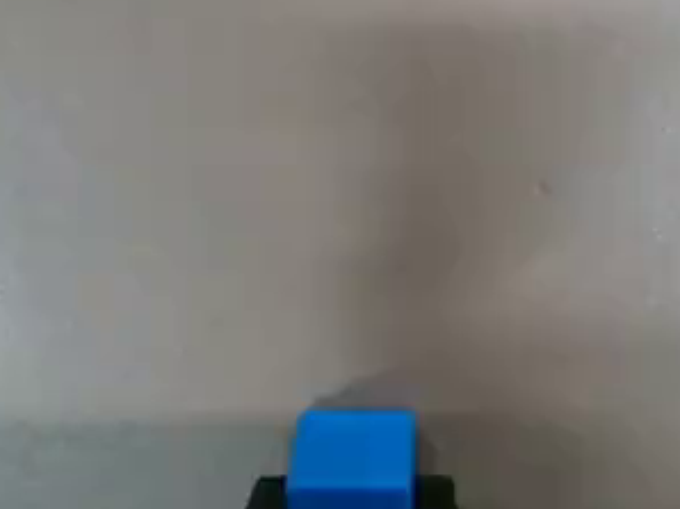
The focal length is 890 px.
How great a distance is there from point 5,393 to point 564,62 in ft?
0.366

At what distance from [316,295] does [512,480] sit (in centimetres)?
4.9

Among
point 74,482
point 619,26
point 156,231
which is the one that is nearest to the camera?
point 619,26

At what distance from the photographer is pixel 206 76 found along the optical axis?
135 mm

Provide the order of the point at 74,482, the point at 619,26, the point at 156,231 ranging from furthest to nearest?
1. the point at 74,482
2. the point at 156,231
3. the point at 619,26

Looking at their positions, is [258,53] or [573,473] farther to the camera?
[573,473]

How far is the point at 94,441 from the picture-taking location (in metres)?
0.164

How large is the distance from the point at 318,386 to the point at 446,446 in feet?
0.082

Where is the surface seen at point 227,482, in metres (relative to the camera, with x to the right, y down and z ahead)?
(-0.020, 0.041, 0.165)

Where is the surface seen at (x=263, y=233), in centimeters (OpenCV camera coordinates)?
(-1.2, -0.3, 14.4)

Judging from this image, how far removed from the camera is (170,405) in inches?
6.27

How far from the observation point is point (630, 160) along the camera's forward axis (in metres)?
0.132

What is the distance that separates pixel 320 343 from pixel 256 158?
0.110 ft

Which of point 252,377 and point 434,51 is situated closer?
point 434,51

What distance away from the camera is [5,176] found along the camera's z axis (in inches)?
5.71

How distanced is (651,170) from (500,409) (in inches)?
1.92

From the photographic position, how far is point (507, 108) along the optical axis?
131mm

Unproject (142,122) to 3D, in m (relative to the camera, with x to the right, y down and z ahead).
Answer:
(-0.030, -0.021, 0.139)

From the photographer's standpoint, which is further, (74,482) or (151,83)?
(74,482)

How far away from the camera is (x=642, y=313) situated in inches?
5.59

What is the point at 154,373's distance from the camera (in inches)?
6.18

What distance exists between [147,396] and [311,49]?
6.8 centimetres

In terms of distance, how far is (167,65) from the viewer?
0.441ft
